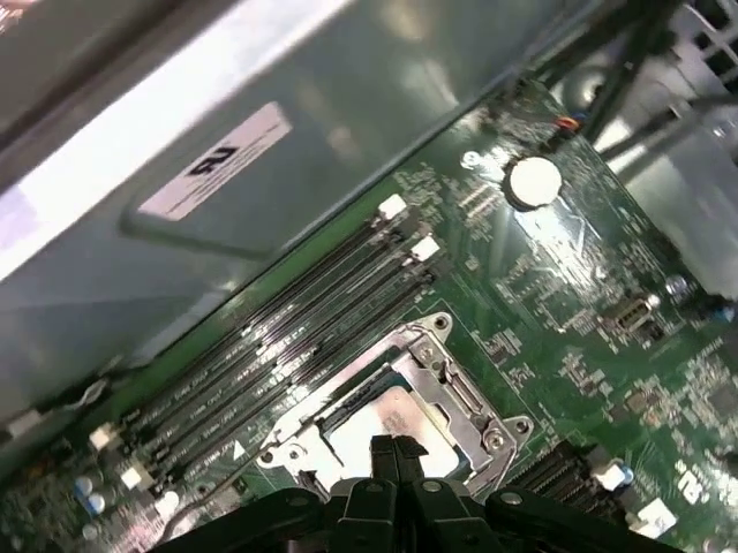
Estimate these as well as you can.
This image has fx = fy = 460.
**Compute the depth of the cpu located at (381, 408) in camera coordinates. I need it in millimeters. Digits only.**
187

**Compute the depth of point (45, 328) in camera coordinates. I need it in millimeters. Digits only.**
98

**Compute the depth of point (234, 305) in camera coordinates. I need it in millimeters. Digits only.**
194

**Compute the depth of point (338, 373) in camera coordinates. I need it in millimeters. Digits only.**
193

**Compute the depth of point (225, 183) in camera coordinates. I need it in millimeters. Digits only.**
92

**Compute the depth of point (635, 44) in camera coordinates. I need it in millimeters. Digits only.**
196

